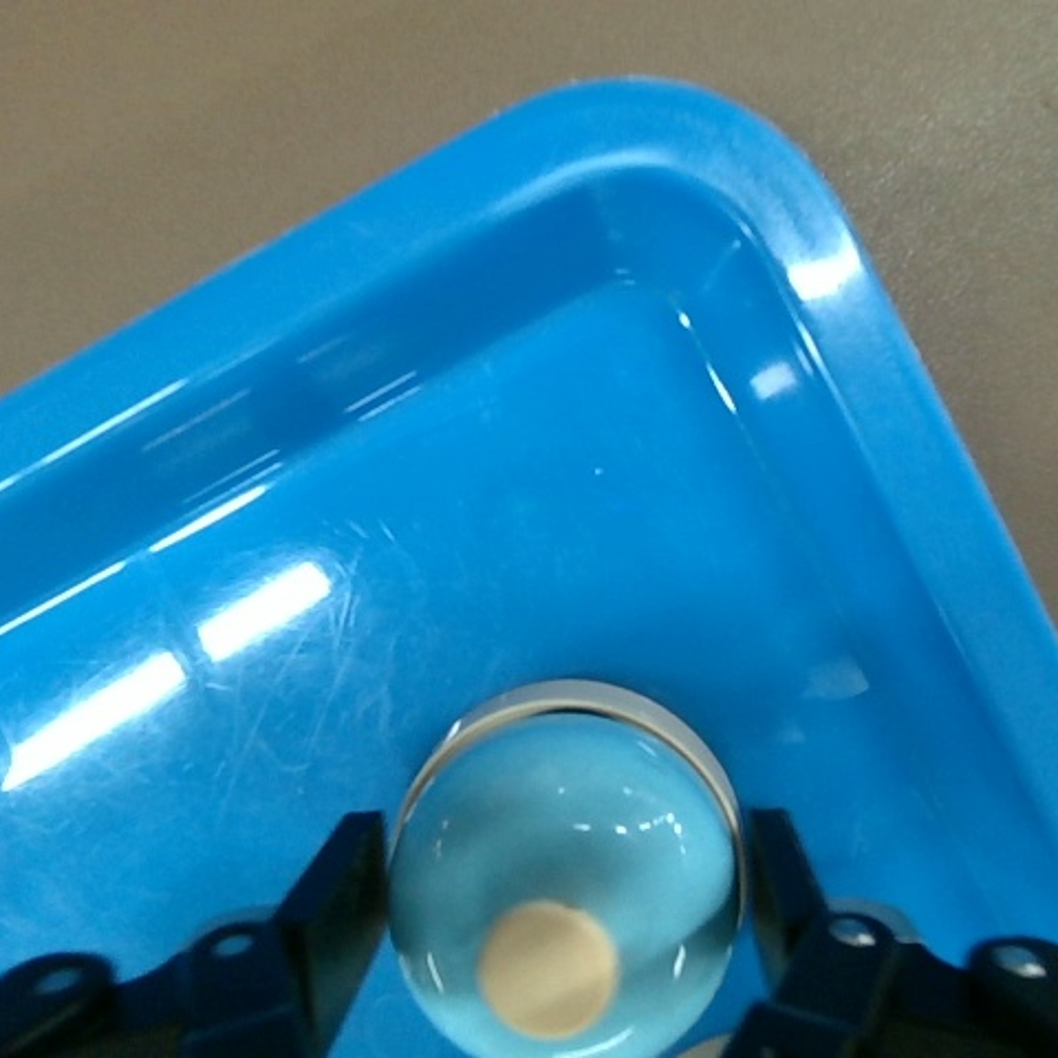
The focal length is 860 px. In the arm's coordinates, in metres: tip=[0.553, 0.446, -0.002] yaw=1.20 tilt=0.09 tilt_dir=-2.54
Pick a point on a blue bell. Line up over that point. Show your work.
Blue bell: pixel (567, 880)
Where the gripper would land: (566, 843)
Error right in the picture ≈ 0.006 m
Error up in the picture ≈ 0.013 m (as if seen from straight overhead; perspective puts the point's pixel below the landing spot)
Picture right, in the arm's axes = (cos(yaw), sin(yaw)) = (cos(1.20), sin(1.20)) = (0.362, 0.932)
Picture up, in the arm's axes = (-sin(yaw), cos(yaw)) = (-0.932, 0.362)
Move = error right × picture right + error up × picture up = 0.006 × (0.362, 0.932) + 0.013 × (-0.932, 0.362) = (-0.010, 0.010) m
Target = tip + move = (0.553, 0.446) + (-0.010, 0.010) = (0.543, 0.456) m
Distance to move = √((-0.010)² + 0.010²) = 0.014 m
Lined up before moving (within 0.02 m)? 0.014 < 0.02, so yes
